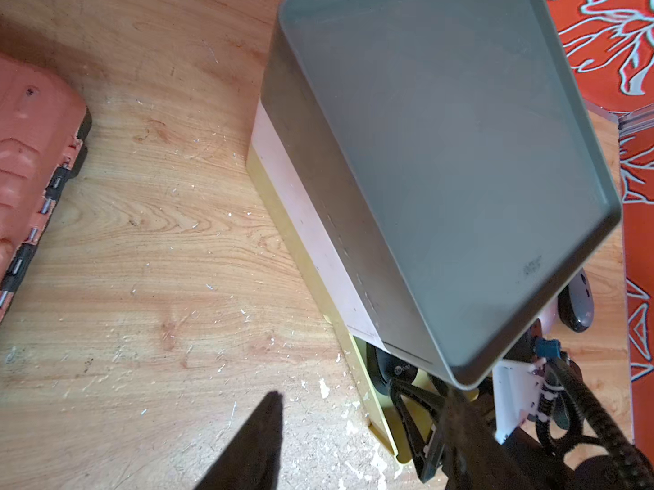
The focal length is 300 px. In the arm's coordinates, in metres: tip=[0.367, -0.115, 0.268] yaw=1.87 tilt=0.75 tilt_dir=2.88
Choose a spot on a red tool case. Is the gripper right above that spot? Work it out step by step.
Red tool case: pixel (8, 121)
Going straight down, the gripper lands at: (256, 322)
Gap right in the picture ≈ -0.178 m
Gap up in the picture ≈ 0.140 m
Picture right, in the arm's axes = (cos(yaw), sin(yaw)) = (cos(1.87), sin(1.87)) = (-0.295, 0.956)
Picture up, in the arm's axes = (-sin(yaw), cos(yaw)) = (-0.956, -0.295)
Move = gap right × picture right + gap up × picture up = -0.178 × (-0.295, 0.956) + 0.140 × (-0.956, -0.295) = (-0.081, -0.211) m
Target = tip + move = (0.367, -0.115) + (-0.081, -0.211) = (0.286, -0.326) m
Length of the move = √((-0.081)² + (-0.211)²) = 0.226 m
Lined up (within 0.02 m)? 0.226 ≥ 0.02, so no
